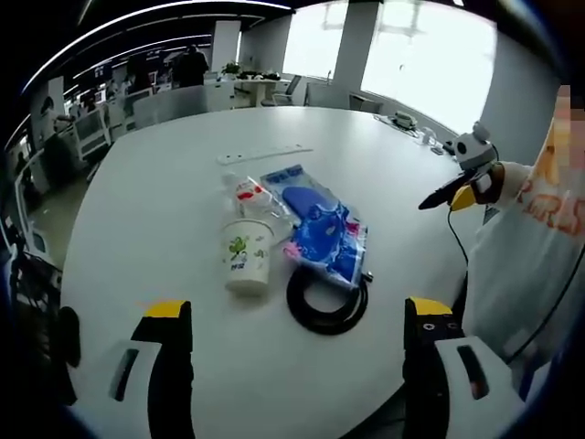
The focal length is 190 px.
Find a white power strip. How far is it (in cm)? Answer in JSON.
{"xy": [236, 157], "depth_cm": 48.3}
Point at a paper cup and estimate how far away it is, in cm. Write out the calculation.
Location: (247, 237)
Endpoints: (223, 254), (269, 259)
Size in pixels = √((269 - 223)² + (259 - 254)²) = 46 px
Actual size ≈ 5.6 cm
Depth = focal length × actual size / size in pixels = 190 × 5.6 / 46 = 23.1 cm
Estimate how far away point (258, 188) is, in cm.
30.8
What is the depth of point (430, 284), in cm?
27.2
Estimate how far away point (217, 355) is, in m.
0.164
